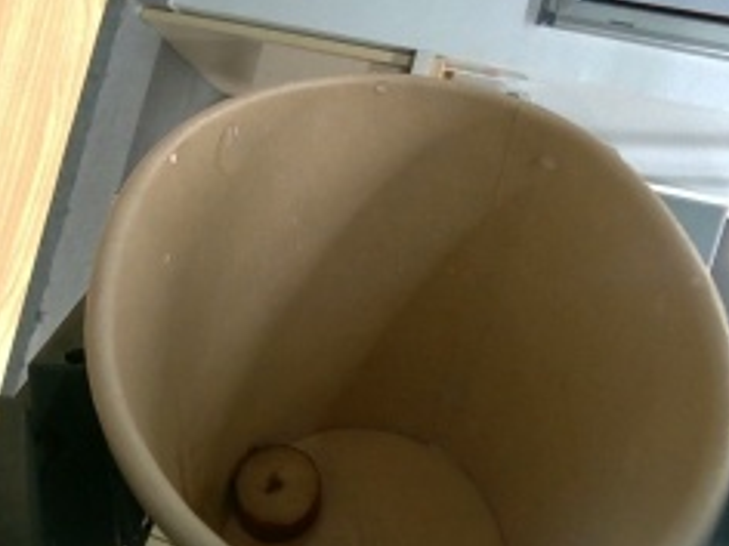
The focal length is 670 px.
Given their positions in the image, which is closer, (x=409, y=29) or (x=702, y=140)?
(x=409, y=29)

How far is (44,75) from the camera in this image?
1.317ft

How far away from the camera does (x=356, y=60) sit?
4.829ft

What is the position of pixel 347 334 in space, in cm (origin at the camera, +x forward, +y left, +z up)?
(13.6, 0.4, -1.2)

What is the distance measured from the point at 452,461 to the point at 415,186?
0.067 metres

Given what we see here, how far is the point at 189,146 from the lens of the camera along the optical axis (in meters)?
0.083

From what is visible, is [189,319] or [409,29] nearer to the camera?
[189,319]

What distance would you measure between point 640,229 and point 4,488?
77mm

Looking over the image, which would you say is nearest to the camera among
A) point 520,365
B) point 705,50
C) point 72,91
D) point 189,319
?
point 189,319

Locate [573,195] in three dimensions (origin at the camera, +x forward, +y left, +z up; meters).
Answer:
(0.095, -0.029, 0.011)

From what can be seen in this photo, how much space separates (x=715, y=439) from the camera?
0.231 ft

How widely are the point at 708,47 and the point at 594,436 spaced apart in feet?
4.914

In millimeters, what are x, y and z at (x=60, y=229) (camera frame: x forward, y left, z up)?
(1453, 683, 97)

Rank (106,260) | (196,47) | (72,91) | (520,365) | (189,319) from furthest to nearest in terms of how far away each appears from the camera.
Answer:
1. (196,47)
2. (72,91)
3. (520,365)
4. (189,319)
5. (106,260)

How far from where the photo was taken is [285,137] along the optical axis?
94mm

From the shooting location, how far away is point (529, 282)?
107 millimetres

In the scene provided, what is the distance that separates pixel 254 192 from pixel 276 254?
0.016 m

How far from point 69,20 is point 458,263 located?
0.389 meters

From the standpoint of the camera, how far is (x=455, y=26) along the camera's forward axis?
143.0 cm

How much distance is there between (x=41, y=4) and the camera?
1.249 ft

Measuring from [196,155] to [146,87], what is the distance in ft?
5.633

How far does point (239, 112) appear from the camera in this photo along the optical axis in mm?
88

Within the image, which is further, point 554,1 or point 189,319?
point 554,1
